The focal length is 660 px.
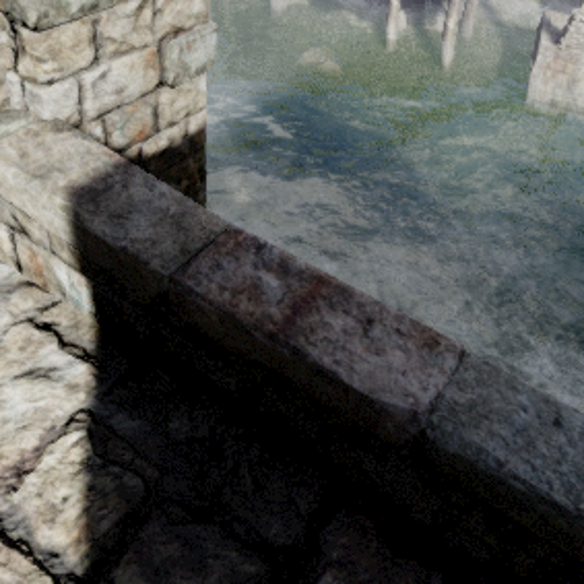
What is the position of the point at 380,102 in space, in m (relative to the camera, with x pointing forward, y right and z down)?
(20.24, 2.84, -6.13)

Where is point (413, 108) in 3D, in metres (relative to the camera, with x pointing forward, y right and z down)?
(20.11, 3.88, -5.90)

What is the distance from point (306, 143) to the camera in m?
18.3

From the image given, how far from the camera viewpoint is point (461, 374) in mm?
2724

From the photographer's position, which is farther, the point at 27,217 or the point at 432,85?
the point at 432,85

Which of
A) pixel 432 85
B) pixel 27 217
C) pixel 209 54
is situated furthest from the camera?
pixel 432 85

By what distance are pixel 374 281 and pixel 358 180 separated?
391cm

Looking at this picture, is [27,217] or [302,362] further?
[27,217]

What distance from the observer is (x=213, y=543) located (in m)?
2.97

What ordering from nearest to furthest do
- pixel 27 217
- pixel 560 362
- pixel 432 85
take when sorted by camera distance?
pixel 27 217
pixel 560 362
pixel 432 85

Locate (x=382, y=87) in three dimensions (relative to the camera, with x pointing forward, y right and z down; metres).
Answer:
(20.75, 2.99, -6.78)

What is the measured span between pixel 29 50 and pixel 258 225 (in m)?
12.2

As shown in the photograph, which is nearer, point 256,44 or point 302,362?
point 302,362

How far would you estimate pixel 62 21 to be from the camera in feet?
10.2

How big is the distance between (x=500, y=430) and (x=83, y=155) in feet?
7.66

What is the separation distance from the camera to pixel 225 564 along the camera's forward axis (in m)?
2.91

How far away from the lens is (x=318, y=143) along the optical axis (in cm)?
1833

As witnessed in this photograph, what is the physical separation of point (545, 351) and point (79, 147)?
11725mm

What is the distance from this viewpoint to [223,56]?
21.7 m

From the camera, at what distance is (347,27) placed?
77.3ft

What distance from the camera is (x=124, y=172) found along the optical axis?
130 inches

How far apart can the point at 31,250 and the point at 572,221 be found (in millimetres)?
15568

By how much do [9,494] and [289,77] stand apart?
774 inches
